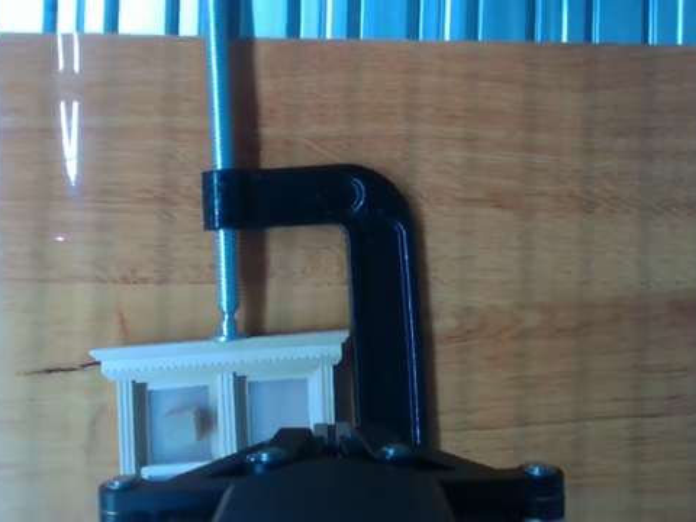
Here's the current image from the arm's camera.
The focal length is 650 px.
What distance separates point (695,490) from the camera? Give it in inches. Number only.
17.6

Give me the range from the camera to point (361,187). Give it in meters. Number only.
0.424

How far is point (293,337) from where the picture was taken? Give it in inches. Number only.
16.4

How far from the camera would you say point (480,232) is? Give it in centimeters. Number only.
44.1

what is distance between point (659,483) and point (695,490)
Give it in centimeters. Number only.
2.5

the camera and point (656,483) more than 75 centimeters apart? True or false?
false

